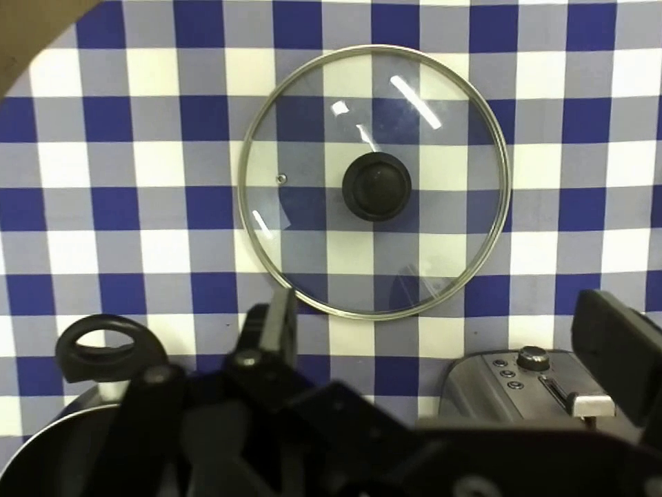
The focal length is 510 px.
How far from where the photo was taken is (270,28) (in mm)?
456

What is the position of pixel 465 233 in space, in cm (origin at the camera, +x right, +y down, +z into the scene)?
(12.8, -1.4, 47.9)

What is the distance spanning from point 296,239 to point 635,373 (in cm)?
37.3

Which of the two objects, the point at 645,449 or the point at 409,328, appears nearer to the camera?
the point at 645,449

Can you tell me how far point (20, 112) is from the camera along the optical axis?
1.534ft

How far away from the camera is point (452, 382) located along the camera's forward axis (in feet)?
1.570

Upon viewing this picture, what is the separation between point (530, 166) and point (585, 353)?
35.6 centimetres

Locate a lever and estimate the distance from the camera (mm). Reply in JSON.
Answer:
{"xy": [591, 405], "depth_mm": 355}

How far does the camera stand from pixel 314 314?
0.497 meters

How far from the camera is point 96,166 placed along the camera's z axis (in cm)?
47.5

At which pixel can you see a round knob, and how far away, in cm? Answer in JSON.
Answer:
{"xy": [534, 358], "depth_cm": 45.0}

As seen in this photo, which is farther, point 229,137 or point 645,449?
point 229,137

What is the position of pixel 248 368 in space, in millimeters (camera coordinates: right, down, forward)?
(-18, 26, 111)

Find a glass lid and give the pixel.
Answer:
[375,262]

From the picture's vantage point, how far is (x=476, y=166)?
47.1 cm

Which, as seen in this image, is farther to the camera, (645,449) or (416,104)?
(416,104)

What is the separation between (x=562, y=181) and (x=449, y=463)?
0.457 metres

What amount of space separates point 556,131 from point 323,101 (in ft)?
0.714

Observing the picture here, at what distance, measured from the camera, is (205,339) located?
1.645ft

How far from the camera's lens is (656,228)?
0.483m
